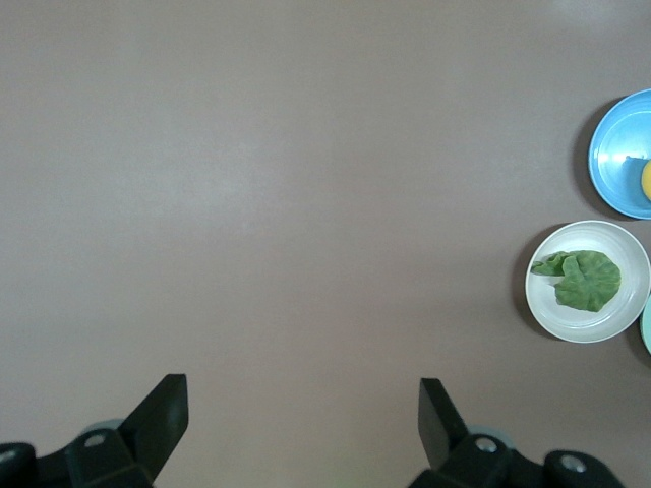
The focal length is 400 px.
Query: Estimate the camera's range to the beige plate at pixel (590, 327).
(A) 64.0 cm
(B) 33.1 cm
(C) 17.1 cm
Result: A
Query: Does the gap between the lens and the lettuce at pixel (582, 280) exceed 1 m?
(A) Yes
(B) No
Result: B
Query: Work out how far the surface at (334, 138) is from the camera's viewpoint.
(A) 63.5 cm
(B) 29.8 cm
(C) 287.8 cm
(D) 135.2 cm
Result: A
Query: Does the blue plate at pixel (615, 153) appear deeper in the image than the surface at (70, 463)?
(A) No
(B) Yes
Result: B
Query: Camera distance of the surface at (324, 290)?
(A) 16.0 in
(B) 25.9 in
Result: B
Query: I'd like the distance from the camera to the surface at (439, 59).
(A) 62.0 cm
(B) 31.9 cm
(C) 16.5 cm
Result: A
